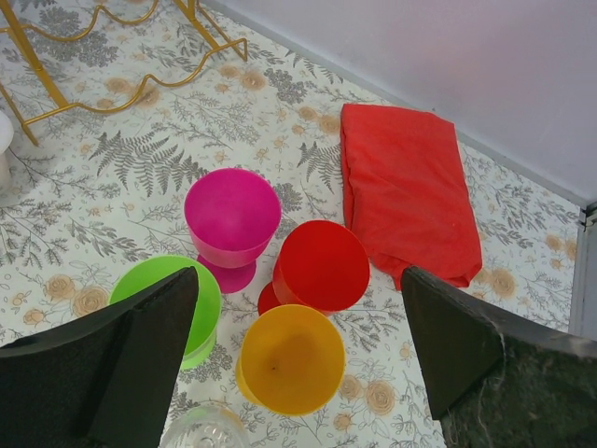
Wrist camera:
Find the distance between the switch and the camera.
I don't see a switch.
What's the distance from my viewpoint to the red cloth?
Roughly 53.8 centimeters.
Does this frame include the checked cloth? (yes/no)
No.
